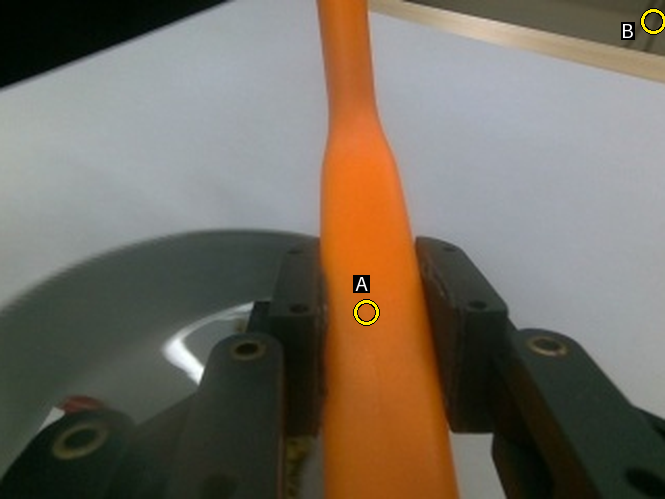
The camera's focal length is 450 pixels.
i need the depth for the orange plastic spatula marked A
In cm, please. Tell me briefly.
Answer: Looking through the camera, the orange plastic spatula marked A is about 9.1cm away.
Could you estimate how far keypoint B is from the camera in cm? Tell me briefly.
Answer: The depth of keypoint B is 109.3cm.
